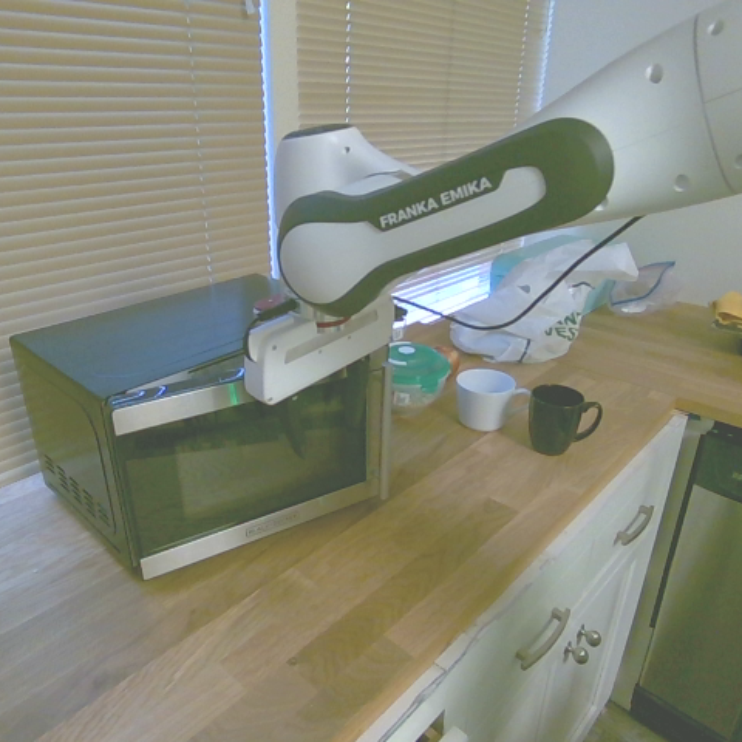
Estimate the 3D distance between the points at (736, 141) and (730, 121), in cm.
1.2
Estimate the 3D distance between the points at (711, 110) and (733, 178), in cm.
4.5
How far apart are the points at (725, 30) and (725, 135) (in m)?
0.055
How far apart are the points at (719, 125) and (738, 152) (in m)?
0.019
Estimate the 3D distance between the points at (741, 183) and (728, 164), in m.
0.020
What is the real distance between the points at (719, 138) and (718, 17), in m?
0.066
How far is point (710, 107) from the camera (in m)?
0.341
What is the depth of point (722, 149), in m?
0.349
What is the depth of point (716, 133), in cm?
34.5
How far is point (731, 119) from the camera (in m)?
0.338
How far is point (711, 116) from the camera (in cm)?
34.3
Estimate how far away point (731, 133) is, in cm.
34.2
